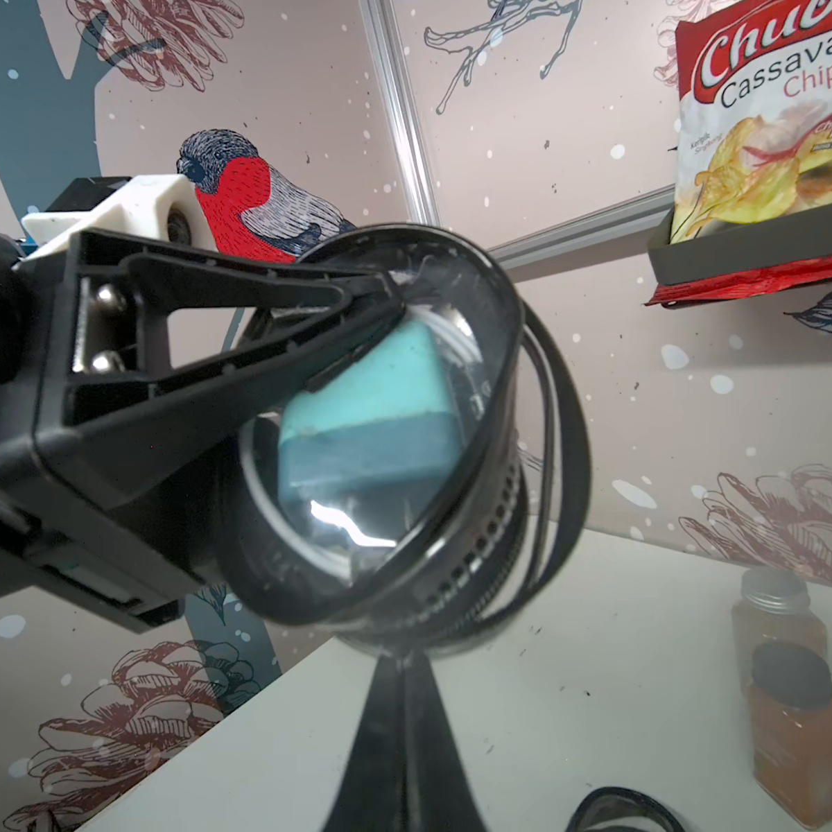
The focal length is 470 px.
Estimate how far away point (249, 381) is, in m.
0.10
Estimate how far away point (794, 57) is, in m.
0.37
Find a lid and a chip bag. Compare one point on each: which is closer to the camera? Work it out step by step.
Lid: at (792, 674), depth ≈ 31.1 cm
Chip bag: at (801, 73), depth ≈ 36.1 cm
Depths: 31.1 < 36.1
Answer: lid
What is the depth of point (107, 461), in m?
0.09
